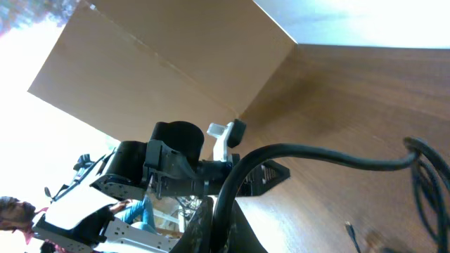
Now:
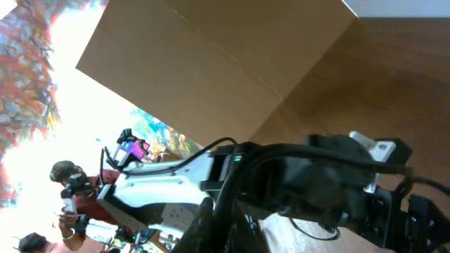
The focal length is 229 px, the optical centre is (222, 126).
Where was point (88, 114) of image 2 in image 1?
[40, 140]
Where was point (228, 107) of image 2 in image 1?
hidden
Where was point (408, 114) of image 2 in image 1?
[335, 123]
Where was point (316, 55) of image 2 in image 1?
[265, 75]
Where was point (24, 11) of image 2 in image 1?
out of view
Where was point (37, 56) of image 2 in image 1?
out of view
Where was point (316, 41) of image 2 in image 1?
[264, 64]
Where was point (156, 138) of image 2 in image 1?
hidden
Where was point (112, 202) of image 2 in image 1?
moved
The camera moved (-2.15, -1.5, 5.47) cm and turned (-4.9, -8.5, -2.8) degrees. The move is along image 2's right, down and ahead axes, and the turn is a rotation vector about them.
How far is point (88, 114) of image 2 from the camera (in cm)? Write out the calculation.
In image 1: (40, 140)
Lens distortion: small
With the camera's turn undone = (40, 140) rotated by (4.9, 8.5, 2.8) degrees = (90, 113)
Parallax in x = 90 - 88 = 2 px, too small to triangulate
Depth by eye ≈ 243.6 cm
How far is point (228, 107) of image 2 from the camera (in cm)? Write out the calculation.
In image 1: hidden, so can't triangulate
Depth by eye ≈ 99.3 cm
